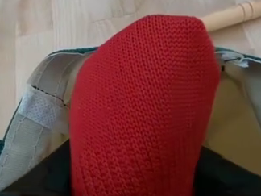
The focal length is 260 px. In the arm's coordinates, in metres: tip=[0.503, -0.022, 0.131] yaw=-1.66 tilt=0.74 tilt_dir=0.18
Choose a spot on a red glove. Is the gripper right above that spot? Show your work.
Red glove: pixel (139, 112)
Going straight down, the gripper lands at: (121, 135)
Gap right in the picture ≈ 0.011 m
Gap up in the picture ≈ -0.003 m
Picture right, in the arm's axes = (cos(yaw), sin(yaw)) = (cos(-1.66), sin(-1.66)) = (-0.089, -0.996)
Picture up, in the arm's axes = (-sin(yaw), cos(yaw)) = (0.996, -0.089)
Move = gap right * picture right + gap up * picture up = 0.011 * (-0.089, -0.996) + (-0.003) * (0.996, -0.089) = (-0.004, -0.011) m
New position = tip + move = (0.503, -0.022) + (-0.004, -0.011) = (0.499, -0.033) m
Length of the move = sqrt((-0.004)^2 + (-0.011)^2) = 0.012 m
Lined up (within 0.02 m)? 0.012 < 0.02, so yes
